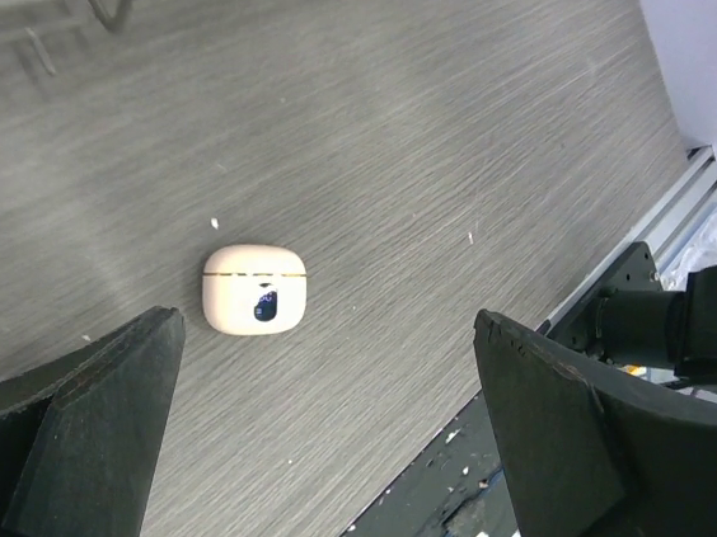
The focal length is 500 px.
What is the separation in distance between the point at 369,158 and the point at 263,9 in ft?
0.339

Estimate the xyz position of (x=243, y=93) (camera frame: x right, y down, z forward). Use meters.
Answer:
(-0.062, -0.094, 0.264)

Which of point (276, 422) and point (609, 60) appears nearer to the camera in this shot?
point (276, 422)

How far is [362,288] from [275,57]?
142 millimetres

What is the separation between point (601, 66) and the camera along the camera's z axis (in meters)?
0.468

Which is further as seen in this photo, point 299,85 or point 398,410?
point 398,410

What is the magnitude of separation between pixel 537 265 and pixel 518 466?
0.303 meters

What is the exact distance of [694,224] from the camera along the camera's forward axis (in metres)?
0.556

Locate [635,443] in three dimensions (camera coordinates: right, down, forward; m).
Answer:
(0.040, 0.025, 0.073)

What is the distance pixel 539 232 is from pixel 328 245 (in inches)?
7.78

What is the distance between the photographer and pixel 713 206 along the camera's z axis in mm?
584

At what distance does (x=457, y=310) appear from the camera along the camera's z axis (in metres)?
0.347

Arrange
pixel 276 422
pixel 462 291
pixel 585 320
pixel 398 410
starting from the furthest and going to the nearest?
pixel 585 320
pixel 462 291
pixel 398 410
pixel 276 422

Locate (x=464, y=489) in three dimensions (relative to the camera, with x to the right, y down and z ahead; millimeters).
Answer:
(72, 150, 341)

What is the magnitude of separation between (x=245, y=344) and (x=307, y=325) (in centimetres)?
3.7

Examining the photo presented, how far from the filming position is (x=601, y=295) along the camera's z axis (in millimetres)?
429

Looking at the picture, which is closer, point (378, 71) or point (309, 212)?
point (309, 212)

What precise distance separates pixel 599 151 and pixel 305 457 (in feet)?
1.223

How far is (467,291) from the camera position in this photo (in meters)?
0.353

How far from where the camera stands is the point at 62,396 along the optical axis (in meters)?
0.083

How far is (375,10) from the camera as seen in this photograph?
0.317 meters

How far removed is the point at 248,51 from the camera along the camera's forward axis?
267 mm

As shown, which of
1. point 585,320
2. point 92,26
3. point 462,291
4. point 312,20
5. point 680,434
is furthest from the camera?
point 585,320
